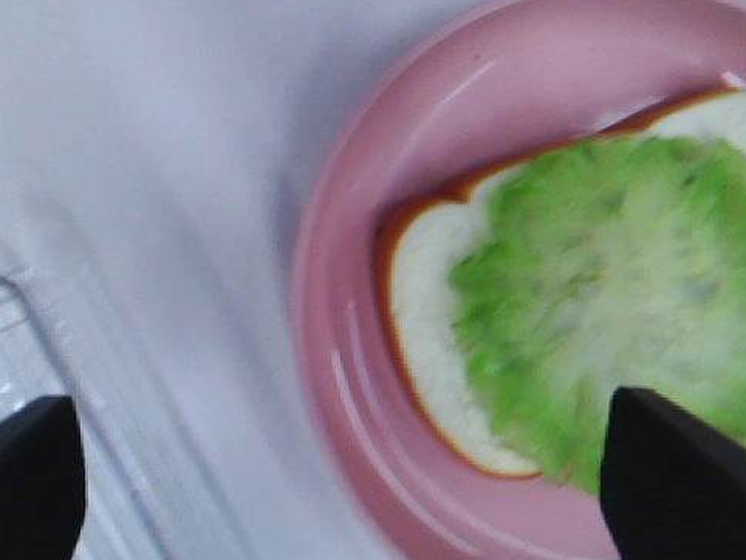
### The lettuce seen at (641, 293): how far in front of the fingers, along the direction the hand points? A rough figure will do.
Something like 11 centimeters.

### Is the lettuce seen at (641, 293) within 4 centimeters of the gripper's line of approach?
No.

